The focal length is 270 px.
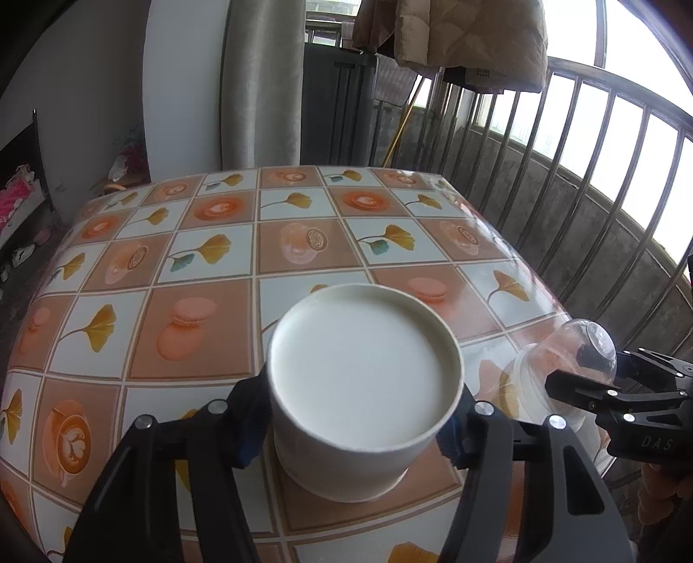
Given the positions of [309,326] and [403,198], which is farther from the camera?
[403,198]

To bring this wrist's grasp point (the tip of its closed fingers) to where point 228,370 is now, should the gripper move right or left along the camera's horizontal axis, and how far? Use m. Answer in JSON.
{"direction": "left", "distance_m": 0.074}

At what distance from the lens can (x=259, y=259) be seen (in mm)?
233

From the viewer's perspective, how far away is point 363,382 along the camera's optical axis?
0.077 m

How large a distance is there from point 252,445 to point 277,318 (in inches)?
4.68

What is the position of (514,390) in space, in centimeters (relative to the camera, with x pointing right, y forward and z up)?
(12.5, 15.9, -7.4)

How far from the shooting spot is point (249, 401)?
0.276 ft

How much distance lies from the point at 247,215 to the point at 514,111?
3.729 ft

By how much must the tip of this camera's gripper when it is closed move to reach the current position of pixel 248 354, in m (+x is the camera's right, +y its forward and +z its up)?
(-0.063, 0.032, -0.006)

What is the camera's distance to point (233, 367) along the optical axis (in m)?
0.154

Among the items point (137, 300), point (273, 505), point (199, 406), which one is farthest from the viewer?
point (137, 300)

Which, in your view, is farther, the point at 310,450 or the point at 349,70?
the point at 349,70

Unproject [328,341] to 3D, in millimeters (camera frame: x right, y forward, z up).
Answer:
(-5, 85, -16)

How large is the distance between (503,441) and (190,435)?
0.094 metres

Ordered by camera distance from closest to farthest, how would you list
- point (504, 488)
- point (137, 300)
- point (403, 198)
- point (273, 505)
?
1. point (504, 488)
2. point (273, 505)
3. point (137, 300)
4. point (403, 198)

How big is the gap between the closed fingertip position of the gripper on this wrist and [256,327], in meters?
0.080

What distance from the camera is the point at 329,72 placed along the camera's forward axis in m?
0.662

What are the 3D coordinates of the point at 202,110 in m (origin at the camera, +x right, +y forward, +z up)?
(-0.451, 0.608, 0.570)

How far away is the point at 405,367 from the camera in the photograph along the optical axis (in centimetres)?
8.2

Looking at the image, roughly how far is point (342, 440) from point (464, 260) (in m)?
0.263

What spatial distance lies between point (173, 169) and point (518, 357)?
3.357ft

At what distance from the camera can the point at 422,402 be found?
73 mm

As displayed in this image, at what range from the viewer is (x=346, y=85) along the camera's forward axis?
71.2 cm

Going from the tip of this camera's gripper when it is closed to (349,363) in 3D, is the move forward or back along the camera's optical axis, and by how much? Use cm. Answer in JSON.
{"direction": "back", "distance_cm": 5.0}

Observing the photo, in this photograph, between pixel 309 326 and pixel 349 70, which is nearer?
pixel 309 326

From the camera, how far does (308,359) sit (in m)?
0.080
